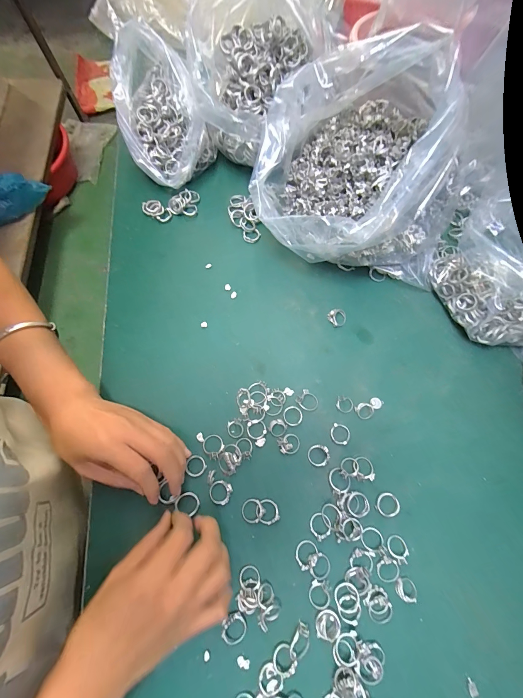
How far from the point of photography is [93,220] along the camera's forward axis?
4.202 feet

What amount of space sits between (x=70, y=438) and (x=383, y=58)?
1.425ft

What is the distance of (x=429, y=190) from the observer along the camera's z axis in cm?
28.5

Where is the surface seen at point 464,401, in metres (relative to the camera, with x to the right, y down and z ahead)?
(0.231, 0.059, 0.334)

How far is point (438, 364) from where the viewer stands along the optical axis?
348 mm

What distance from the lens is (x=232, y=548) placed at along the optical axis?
0.276 metres

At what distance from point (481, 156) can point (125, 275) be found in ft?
1.603

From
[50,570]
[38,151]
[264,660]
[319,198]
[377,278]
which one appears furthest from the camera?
[38,151]

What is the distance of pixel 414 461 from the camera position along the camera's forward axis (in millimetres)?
311

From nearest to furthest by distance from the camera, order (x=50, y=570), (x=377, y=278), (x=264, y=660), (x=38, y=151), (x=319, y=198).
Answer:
(x=50, y=570) → (x=264, y=660) → (x=319, y=198) → (x=377, y=278) → (x=38, y=151)

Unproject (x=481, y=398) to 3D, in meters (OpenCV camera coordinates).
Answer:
(0.251, 0.056, 0.334)

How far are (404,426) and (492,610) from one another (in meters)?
0.176

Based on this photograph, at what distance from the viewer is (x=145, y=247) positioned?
388 mm

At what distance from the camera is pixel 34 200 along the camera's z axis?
983mm

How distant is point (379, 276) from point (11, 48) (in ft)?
6.848

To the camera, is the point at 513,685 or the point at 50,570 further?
the point at 513,685

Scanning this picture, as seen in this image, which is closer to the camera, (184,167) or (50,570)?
(50,570)

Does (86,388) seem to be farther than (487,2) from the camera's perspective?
No

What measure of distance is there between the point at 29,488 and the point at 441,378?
1.317 ft

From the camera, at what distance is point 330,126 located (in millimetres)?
366

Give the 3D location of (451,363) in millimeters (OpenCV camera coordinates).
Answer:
(225, 17, 348)

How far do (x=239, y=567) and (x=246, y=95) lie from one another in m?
0.543

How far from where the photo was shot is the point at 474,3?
1.332 feet
